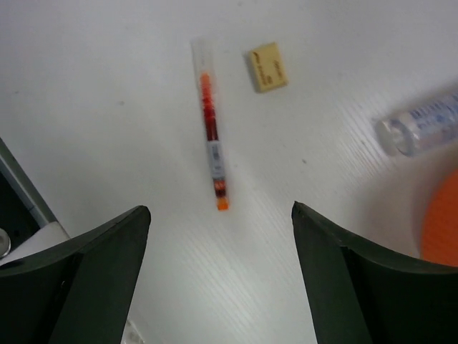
<question>the small yellow eraser located at (x=266, y=59) how wide
Use millimeters.</question>
<answer>22 millimetres</answer>
<question>Depth of the small yellow eraser located at (x=266, y=59) from the viewer in millimeters?</question>
<answer>216 millimetres</answer>
<question>Could you work out the distance between the small yellow eraser located at (x=266, y=59) and the red pen located at (x=201, y=46) in millimeters?</question>
<answer>56 millimetres</answer>
